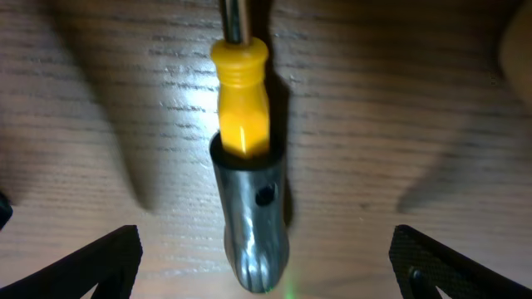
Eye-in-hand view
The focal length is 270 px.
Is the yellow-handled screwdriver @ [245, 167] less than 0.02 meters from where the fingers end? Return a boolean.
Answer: False
